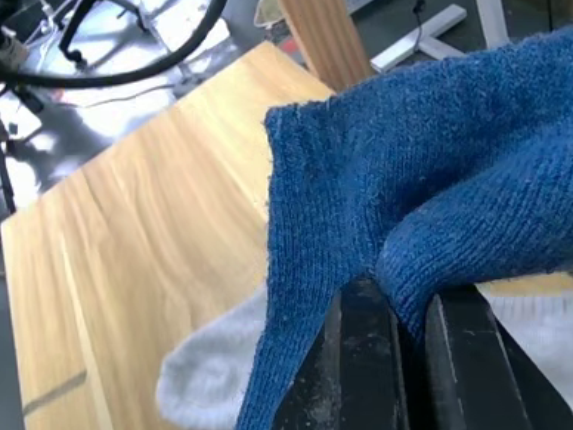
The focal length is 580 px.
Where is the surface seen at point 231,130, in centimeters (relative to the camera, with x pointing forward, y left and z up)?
(50.8, 4.7, 7.3)

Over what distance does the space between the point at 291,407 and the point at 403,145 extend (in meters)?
0.053

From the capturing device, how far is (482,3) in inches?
44.23

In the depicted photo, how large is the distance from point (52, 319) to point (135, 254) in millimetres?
75

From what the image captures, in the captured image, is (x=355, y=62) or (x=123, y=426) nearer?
(x=123, y=426)

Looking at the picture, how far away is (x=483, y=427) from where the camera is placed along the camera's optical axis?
0.193 ft

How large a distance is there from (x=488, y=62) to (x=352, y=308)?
0.051 meters

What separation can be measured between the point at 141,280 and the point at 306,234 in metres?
0.341

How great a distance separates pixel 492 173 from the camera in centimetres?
9.0

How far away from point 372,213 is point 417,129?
1.7 centimetres

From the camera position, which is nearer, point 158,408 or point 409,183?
point 409,183

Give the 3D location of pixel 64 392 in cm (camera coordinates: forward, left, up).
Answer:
(38.8, 14.4, -11.5)

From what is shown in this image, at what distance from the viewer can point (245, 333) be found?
0.329 m

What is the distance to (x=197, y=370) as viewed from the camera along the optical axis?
0.329 m

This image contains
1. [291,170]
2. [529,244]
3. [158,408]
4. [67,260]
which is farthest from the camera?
[67,260]

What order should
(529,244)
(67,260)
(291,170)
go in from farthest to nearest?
(67,260) → (291,170) → (529,244)

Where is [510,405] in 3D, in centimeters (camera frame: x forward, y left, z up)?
(6.1, -2.5, -2.1)

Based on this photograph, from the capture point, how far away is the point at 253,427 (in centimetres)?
11.2

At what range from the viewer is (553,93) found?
8.9 centimetres

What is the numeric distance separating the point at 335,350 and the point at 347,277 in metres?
0.033

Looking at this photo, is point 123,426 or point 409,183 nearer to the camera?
point 409,183

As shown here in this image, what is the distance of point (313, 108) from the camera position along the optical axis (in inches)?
4.56

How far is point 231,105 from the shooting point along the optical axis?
53.4 cm
